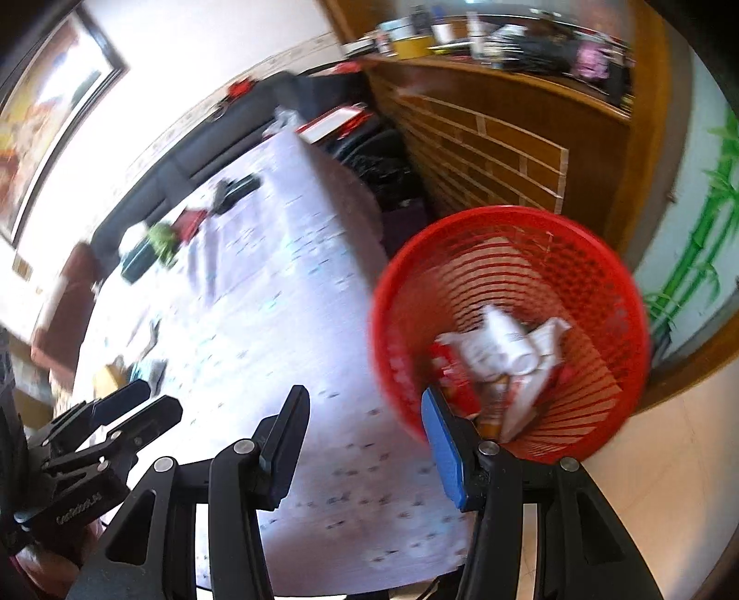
**Question:** From this vantage point, how far off is the spot at <462, 124>? Reply in plain English.
**Answer:** That's 50.4 cm.

**Question:** Work out whether the spot at <443, 268> or the spot at <414, 491> is the more distant one. Reply in plain English.
**Answer:** Looks like the spot at <443, 268>.

**Question:** Which sits in front relative to the camera, the spot at <354, 491> or the spot at <318, 443>? Reply in plain English.
**Answer:** The spot at <354, 491>, I think.

**Question:** Out of the spot at <371, 117> and the spot at <450, 397>, which one is the farther away? Reply in plain English.
**Answer:** The spot at <371, 117>, I'd say.

**Question:** Along the viewing direction, how far away is the red basket near <601, 286>? Reply in plain English.
**Answer:** It's about 17.4 cm away.

**Question:** What is the distance between the spot at <371, 117> and the red basket near <601, 286>, measured point to point? Reply in plain English.
**Answer:** About 109.8 cm apart.

**Question:** How much is the distance from the spot at <443, 268> to the spot at <462, 124>? Reply in plain English.
**Answer:** Looks like 49.4 cm.

